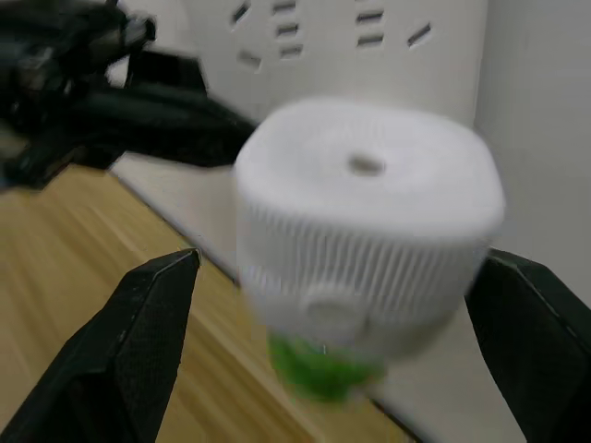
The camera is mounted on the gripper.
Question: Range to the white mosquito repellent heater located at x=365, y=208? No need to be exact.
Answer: Around 67 millimeters.

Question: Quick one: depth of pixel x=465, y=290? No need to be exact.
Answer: Around 80 millimeters.

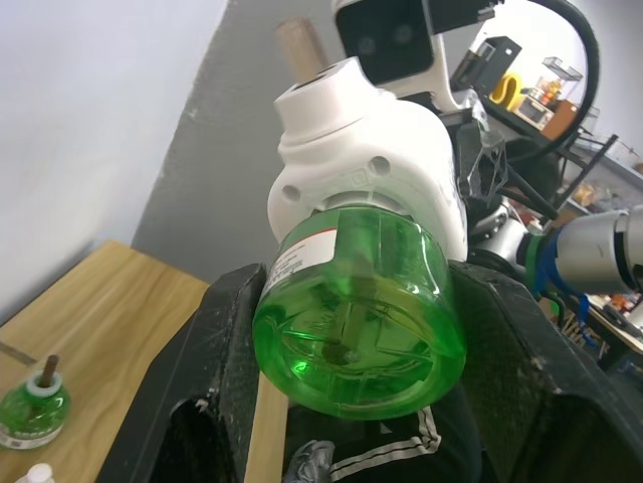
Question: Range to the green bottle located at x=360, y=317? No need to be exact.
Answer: Around 79 millimeters.

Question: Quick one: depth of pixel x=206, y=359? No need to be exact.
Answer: Around 63 millimeters.

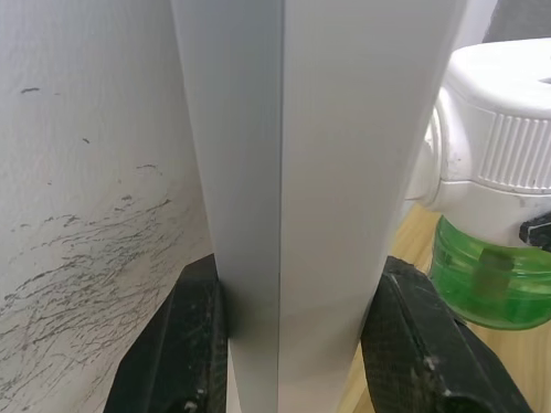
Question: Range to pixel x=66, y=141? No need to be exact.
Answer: Around 85 millimeters.

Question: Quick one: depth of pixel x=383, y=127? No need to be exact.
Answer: Around 56 millimeters.

